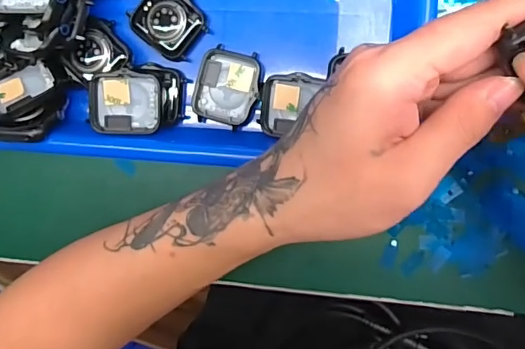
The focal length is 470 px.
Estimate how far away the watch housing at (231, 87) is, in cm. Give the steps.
Edges: (256, 53), (233, 129)
Real span ≈ 5.0 cm
Span in pixels = √((256 − 233)² + (129 − 53)²) = 79 px
Depth = focal length × real span ÷ span in pixels = 470 × 5.0 ÷ 79 = 29.7 cm
